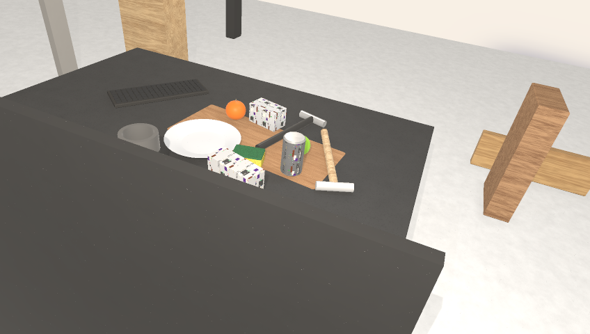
**How far into the scene is the box at pixel (267,114), counting from the camera (meters)? No need to be exact. Leave out the unit.**
1.4

**The can at pixel (292,154) is how far from the box at pixel (267,114) (meters)? No need to be exact. Leave out the unit.**
0.3

**i need the depth for the can at pixel (292,154)
Answer in meters. No need to be exact. Leave out the unit.**
1.1

**does the hammer at pixel (295,127) sit further than 3 m away from the lens
Reply YES or NO.**
NO

**What's the z-distance of the plate at pixel (201,137) from the camera (meters)? No need to be exact. Leave out the unit.**
1.3

**The hammer at pixel (295,127) from the plate at pixel (201,137), distance (meters)? No need to be exact. Leave out the unit.**
0.3

**The spot at pixel (273,136) to the spot at pixel (324,182), how far (meters)? No need to be exact. Leave out the unit.**
0.3

**Depth estimate for the spot at pixel (260,117), please. Answer in meters. No need to be exact. Leave out the unit.**
1.4

